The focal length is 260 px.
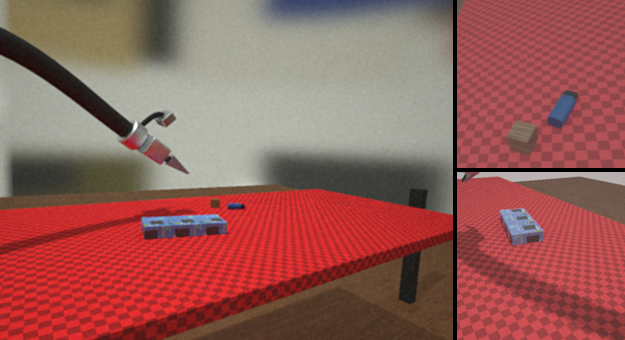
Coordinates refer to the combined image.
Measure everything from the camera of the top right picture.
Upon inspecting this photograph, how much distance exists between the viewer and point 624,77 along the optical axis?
15.04 inches

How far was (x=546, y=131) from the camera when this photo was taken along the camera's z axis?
32.2 cm

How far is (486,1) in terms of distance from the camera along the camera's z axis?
0.649 m

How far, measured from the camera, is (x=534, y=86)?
0.389 meters

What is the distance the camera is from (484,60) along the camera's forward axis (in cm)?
45.8

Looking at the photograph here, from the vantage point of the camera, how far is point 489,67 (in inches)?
17.36

